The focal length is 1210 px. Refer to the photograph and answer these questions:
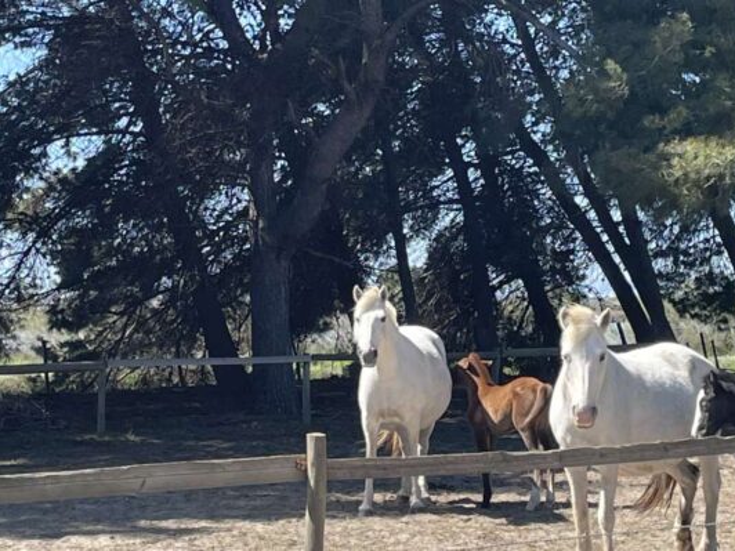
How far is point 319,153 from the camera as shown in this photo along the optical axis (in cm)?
1829

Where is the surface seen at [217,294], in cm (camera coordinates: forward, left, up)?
(2178, 269, -35)

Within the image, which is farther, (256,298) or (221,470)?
(256,298)

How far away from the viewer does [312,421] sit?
60.6 ft

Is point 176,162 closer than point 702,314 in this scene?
Yes

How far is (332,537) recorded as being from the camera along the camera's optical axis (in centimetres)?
976

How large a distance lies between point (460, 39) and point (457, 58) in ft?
1.93

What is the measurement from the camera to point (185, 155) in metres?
18.1

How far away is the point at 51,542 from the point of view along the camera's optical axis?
9561 millimetres

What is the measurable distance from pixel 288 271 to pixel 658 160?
644 centimetres

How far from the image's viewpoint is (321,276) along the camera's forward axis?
21864 mm

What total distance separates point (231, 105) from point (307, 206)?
6.30 ft

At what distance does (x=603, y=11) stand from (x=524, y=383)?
8353mm

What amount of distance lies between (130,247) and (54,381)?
12.3 ft

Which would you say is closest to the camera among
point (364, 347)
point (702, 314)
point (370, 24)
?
point (364, 347)

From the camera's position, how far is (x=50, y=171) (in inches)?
787

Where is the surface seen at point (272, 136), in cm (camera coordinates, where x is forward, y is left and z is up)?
(1835, 143, 211)

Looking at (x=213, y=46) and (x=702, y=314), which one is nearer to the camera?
(x=213, y=46)

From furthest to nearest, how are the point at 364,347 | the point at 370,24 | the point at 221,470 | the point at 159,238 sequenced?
the point at 159,238, the point at 370,24, the point at 364,347, the point at 221,470

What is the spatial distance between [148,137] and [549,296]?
9.33 m

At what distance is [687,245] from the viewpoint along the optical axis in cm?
2384

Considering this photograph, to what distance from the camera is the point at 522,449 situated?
15.4 metres

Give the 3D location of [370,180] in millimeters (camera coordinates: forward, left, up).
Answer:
(21547, -61, 1691)
